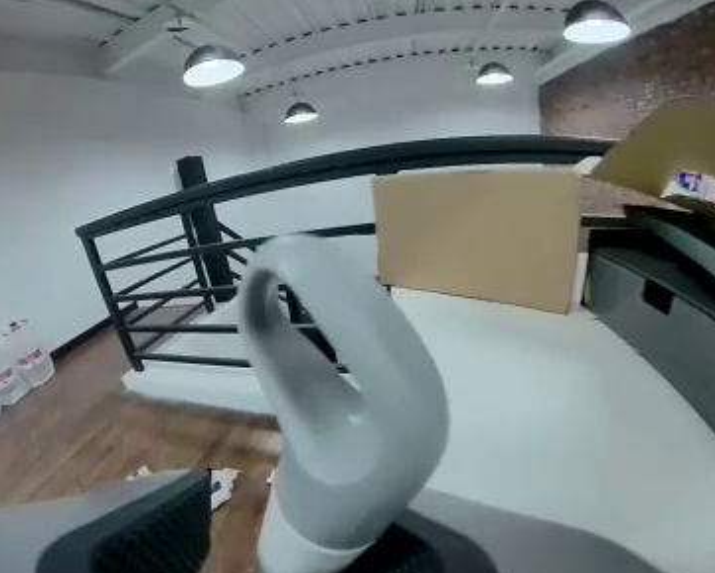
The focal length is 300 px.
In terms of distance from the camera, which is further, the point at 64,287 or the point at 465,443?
the point at 64,287

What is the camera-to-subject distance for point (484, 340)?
0.257 meters

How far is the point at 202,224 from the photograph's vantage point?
2.048 metres

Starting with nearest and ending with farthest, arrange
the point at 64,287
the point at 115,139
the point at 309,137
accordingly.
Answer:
the point at 64,287
the point at 115,139
the point at 309,137

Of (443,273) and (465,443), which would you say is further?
(443,273)

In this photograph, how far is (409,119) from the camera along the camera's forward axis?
5.312 m

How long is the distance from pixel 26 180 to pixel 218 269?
73.28 inches

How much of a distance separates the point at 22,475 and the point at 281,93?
6513 millimetres

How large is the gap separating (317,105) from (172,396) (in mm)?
5695

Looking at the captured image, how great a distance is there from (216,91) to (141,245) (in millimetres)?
3098

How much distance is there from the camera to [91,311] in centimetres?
209.7

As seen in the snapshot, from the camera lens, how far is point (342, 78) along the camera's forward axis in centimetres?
512.3

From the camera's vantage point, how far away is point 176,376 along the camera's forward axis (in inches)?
51.58

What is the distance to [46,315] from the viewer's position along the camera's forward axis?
1.615 m

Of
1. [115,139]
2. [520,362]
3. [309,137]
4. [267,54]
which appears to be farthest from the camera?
[309,137]

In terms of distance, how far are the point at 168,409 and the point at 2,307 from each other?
1.764 meters

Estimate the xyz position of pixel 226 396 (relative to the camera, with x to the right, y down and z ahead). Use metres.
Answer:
(-0.589, 0.504, 1.213)

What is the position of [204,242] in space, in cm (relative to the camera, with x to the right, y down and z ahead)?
(-114.4, -36.8, 207.4)

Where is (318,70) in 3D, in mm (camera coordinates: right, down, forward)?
(-490, -3948, 4937)

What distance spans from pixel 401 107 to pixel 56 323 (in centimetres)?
603.0

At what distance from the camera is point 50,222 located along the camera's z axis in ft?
5.522

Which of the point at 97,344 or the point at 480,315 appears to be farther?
the point at 97,344

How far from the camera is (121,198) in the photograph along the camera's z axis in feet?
8.151
